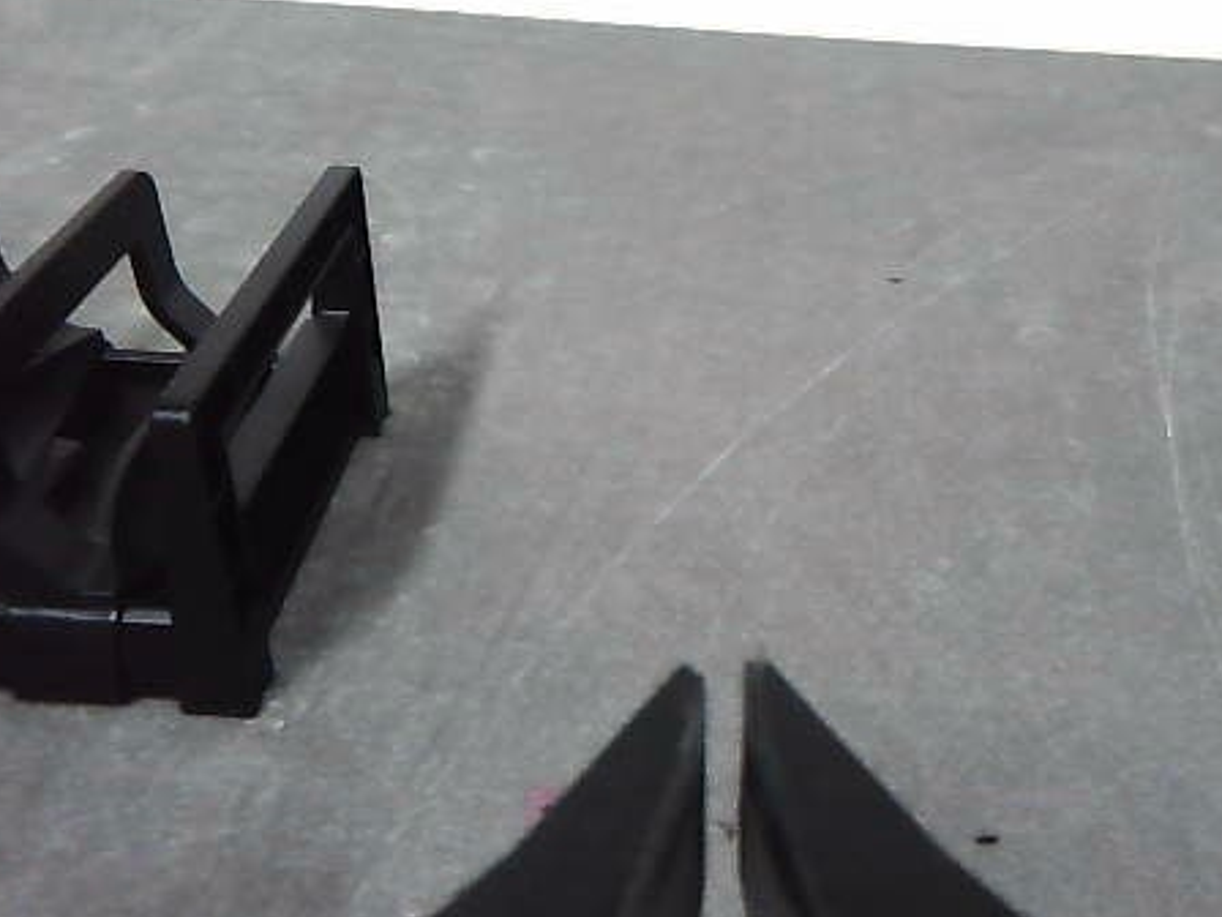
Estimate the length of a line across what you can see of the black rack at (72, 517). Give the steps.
Physical span ≈ 12.5 cm
Edges: (101, 701), (108, 185)
Span in the image = √((108 − 101)² + (701 − 185)²) = 516 px
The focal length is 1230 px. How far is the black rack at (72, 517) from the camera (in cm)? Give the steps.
Distance from the camera = focal length × physical span / span in the image = 1230 × 12.5 / 516 = 29.8 cm
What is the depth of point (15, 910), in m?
0.23
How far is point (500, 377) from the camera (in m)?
0.39
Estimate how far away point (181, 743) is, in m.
0.26
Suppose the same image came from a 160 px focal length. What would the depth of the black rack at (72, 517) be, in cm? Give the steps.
Distance from the camera = focal length × physical span / span in the image = 160 × 12.5 / 516 = 3.9 cm
